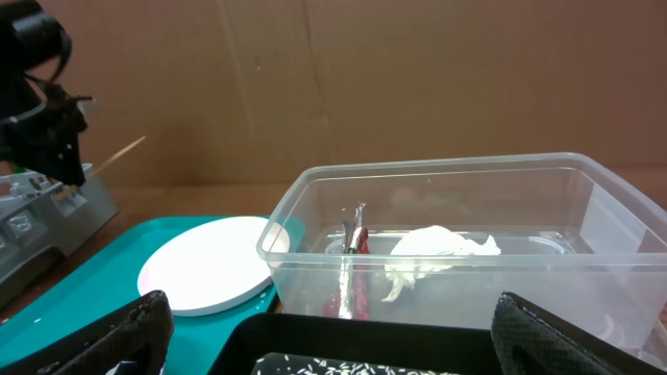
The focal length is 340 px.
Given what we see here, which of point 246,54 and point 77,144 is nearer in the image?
point 77,144

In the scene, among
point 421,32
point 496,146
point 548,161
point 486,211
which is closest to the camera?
point 548,161

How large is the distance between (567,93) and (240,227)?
1.739ft

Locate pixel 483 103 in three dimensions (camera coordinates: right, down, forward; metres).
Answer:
(0.246, -0.133, 0.542)

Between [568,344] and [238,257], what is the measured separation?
1.334 feet

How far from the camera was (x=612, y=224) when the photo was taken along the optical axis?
29.7 cm

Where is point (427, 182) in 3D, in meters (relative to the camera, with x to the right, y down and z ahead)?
(0.118, -0.004, 0.409)

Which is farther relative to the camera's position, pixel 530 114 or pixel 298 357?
pixel 530 114

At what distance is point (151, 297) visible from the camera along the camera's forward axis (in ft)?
0.29

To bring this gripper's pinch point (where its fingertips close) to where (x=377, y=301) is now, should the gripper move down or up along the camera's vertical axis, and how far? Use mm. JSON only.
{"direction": "down", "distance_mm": 63}

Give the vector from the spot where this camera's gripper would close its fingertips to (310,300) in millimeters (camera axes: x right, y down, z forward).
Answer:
(-18, 68, 209)

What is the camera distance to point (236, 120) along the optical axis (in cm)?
64.8

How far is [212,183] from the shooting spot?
728 millimetres

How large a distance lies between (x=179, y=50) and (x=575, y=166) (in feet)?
2.07

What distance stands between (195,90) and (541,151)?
623mm

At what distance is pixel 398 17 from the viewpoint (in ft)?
1.68

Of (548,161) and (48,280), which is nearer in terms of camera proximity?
(548,161)

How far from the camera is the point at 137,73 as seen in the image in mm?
648

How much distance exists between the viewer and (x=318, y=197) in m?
0.43

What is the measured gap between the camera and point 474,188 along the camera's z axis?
0.40m

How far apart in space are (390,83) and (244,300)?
401 millimetres

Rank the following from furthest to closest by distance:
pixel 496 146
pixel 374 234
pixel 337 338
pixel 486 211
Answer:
pixel 496 146, pixel 374 234, pixel 486 211, pixel 337 338

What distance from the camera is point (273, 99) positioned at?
614 millimetres

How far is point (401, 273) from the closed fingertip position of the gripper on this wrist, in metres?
0.18

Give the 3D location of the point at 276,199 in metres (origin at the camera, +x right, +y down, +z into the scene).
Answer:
(-0.098, 0.024, 0.615)

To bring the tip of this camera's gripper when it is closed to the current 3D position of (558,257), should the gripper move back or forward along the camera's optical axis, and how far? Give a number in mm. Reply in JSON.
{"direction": "forward", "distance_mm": 136}

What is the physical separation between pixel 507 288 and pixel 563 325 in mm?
203
